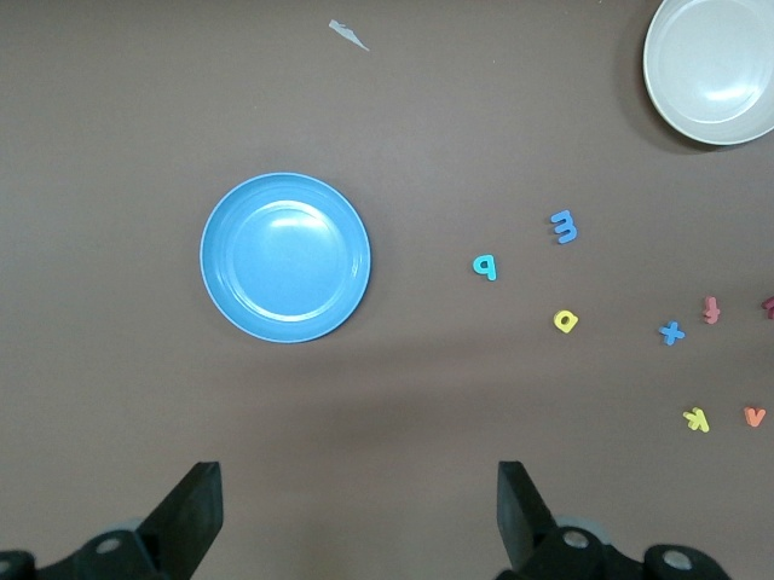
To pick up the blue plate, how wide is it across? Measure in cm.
Just about 19.5 centimetres.
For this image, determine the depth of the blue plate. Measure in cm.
About 55.7 centimetres.
